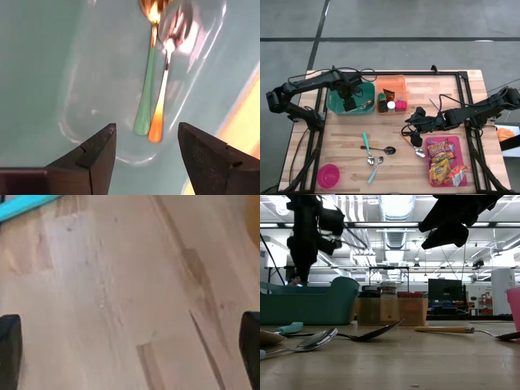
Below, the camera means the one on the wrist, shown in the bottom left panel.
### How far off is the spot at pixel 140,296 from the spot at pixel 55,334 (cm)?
6.7 centimeters

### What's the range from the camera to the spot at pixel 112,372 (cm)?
27.5 centimeters

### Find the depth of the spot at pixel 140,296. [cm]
30.1 centimeters

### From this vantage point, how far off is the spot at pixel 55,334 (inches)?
11.4 inches

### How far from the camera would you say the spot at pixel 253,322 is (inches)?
4.1 inches

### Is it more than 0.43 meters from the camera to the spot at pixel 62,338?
no

